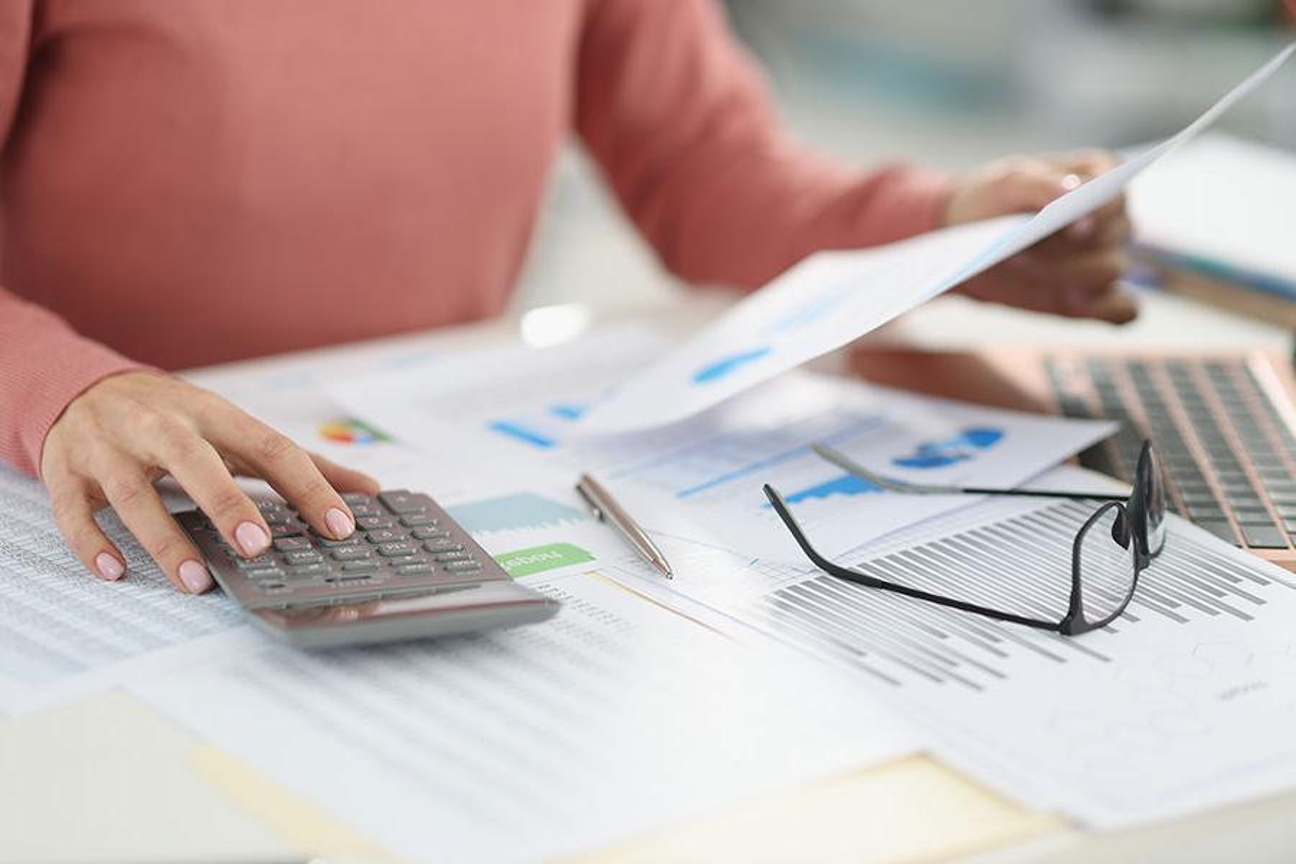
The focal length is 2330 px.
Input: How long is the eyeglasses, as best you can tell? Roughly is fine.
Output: 6 in.
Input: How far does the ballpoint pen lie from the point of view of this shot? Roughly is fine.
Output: 38 in.
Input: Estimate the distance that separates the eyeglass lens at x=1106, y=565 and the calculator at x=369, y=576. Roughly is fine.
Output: 11 in.
